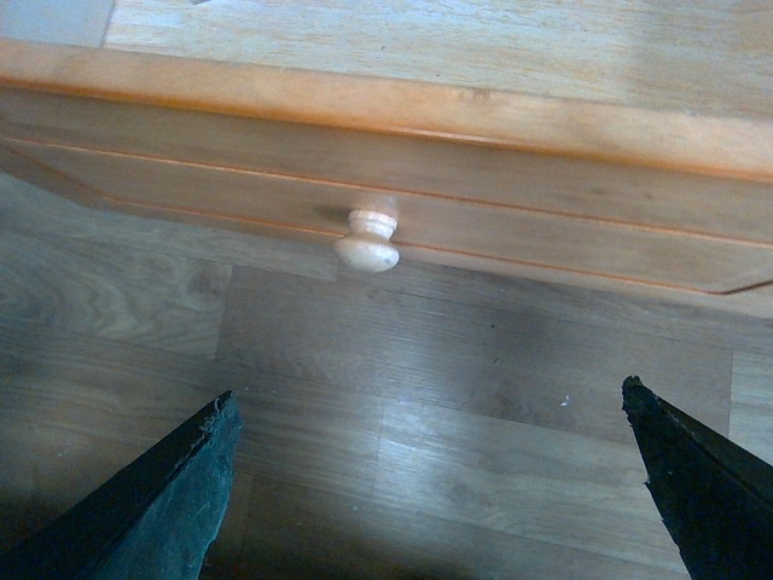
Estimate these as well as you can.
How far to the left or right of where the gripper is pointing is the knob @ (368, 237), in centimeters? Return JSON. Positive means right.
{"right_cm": -1.5}
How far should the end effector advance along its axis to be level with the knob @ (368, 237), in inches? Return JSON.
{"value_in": 3.4}
